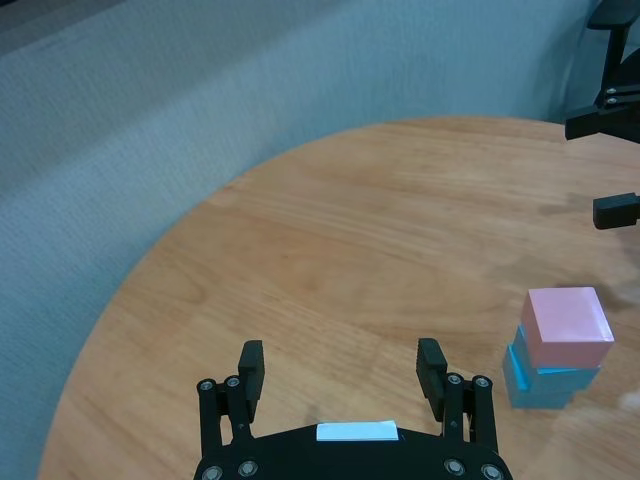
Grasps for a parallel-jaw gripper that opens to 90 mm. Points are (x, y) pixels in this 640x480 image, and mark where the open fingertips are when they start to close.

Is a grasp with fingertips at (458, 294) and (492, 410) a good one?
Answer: No

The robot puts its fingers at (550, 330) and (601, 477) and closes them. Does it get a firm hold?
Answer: No

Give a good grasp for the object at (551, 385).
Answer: [[524, 295], [574, 403]]

